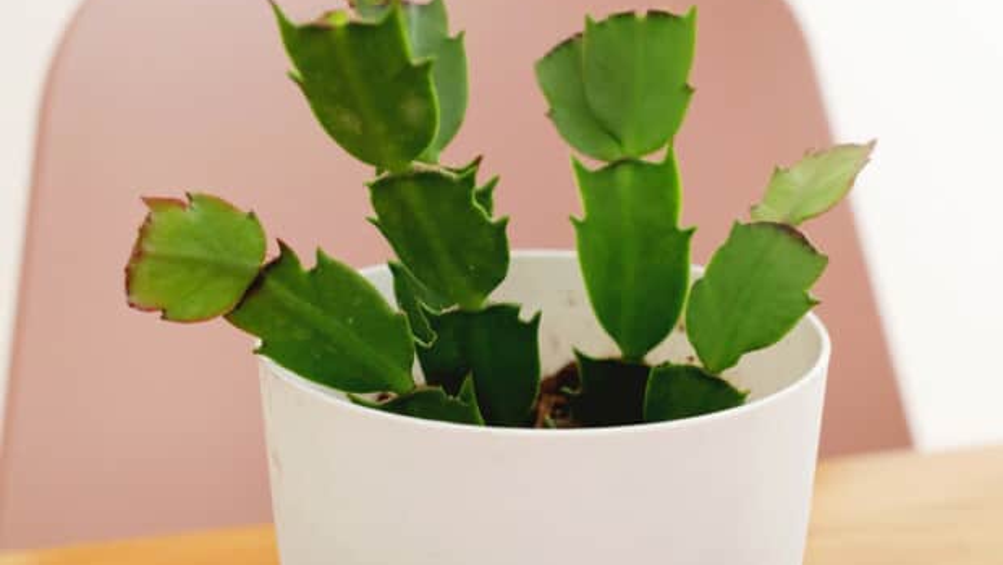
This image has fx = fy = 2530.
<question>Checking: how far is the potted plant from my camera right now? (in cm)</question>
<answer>50.6 cm</answer>
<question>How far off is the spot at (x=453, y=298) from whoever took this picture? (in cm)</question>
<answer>53.7 cm</answer>
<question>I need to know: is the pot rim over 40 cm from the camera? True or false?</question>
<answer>True</answer>
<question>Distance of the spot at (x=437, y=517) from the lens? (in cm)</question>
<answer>51.7 cm</answer>
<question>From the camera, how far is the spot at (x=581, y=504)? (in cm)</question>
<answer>51.3 cm</answer>
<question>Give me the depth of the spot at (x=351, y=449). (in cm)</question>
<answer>52.2 cm</answer>
